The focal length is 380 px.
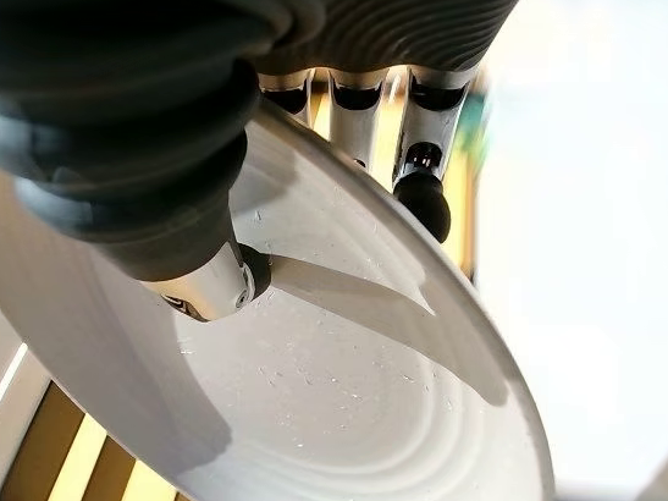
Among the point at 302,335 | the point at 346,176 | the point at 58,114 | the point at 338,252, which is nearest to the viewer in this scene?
the point at 58,114

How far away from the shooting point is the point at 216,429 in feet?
0.579

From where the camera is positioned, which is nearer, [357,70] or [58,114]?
[58,114]

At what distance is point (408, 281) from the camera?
8.4 centimetres

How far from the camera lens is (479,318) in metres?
0.076

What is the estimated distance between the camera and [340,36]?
7.5cm

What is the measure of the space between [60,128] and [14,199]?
98mm

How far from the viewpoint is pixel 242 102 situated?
55 mm

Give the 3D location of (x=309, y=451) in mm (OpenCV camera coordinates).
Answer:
(-10, 89, 163)

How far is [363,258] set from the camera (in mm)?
95

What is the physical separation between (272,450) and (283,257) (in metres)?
0.110

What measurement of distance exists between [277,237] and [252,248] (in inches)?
0.55

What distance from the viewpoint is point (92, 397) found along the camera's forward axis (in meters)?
0.161

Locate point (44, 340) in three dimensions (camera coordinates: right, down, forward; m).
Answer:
(-0.118, 0.037, 0.145)

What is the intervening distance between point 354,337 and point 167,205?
3.33 inches

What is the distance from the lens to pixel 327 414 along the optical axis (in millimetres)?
149

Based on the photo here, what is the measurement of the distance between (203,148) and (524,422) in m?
0.085

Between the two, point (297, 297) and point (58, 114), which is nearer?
point (58, 114)

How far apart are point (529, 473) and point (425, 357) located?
0.034m

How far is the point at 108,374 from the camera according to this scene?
164mm

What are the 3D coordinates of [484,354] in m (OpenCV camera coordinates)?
(0.031, 0.022, 0.081)

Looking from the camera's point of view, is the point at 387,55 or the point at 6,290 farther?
the point at 6,290

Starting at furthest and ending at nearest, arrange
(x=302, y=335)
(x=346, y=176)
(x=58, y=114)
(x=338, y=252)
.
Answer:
(x=302, y=335), (x=338, y=252), (x=346, y=176), (x=58, y=114)
